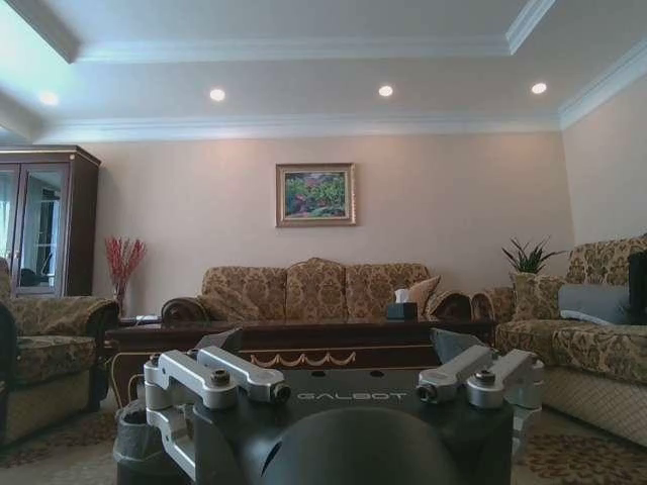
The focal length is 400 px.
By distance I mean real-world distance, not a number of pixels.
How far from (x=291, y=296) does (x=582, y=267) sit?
86.26 inches

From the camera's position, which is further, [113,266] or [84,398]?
[113,266]

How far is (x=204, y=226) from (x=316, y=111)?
1.600 m

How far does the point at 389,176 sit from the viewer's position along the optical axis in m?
3.960

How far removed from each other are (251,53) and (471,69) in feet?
5.982

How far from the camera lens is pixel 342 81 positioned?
3.426m

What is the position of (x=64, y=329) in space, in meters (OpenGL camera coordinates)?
(-1.417, -0.469, -2.191)

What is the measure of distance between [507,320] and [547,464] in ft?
3.794

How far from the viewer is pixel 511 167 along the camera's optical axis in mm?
3983

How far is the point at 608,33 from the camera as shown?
2888 mm

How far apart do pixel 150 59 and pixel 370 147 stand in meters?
2.123

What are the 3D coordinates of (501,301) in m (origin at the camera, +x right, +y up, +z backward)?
(1.186, -0.358, -2.529)

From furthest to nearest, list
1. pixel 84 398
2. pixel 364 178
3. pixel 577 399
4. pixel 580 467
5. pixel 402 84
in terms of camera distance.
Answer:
1. pixel 364 178
2. pixel 402 84
3. pixel 84 398
4. pixel 577 399
5. pixel 580 467

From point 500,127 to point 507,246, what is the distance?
4.065 ft

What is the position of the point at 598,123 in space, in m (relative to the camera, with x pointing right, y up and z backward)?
(2.559, 1.116, -3.546)

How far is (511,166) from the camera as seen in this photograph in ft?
13.073

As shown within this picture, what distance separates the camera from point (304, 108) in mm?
3901

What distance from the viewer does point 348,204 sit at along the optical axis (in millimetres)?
3907

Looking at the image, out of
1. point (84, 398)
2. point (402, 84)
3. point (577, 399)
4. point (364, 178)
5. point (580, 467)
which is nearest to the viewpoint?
point (580, 467)

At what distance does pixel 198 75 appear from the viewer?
328.7cm

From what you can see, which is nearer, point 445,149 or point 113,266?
point 113,266

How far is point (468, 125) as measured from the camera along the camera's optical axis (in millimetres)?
4043

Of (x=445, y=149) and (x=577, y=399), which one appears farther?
(x=445, y=149)
